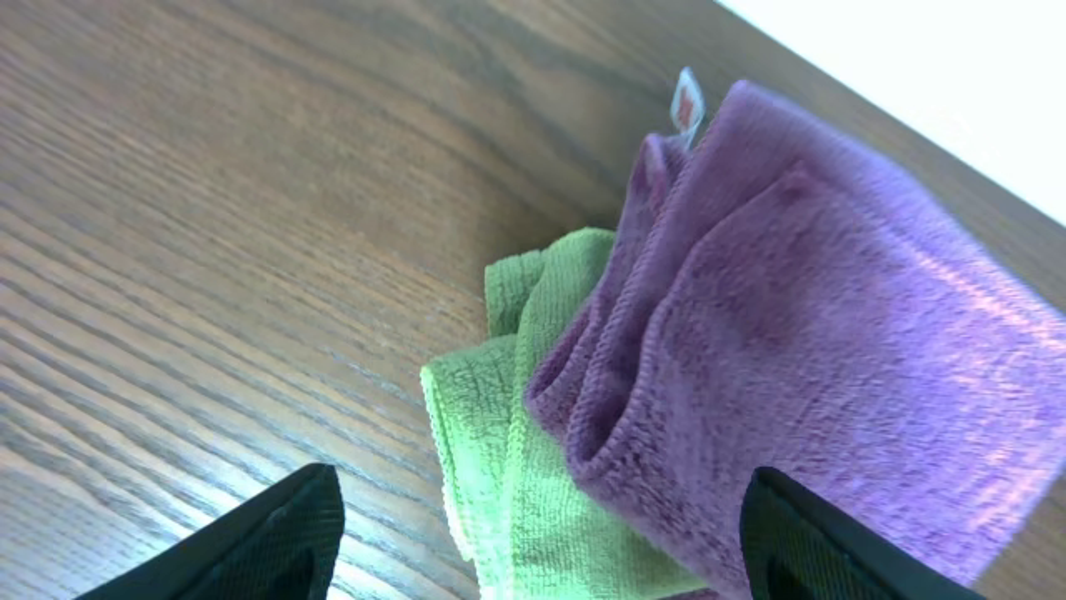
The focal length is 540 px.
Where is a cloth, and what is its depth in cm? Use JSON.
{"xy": [808, 340], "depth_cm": 15.1}
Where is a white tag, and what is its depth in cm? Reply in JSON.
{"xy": [687, 107], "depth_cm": 18.8}
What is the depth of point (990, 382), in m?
0.15
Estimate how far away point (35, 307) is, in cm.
21.6
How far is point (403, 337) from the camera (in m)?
0.24
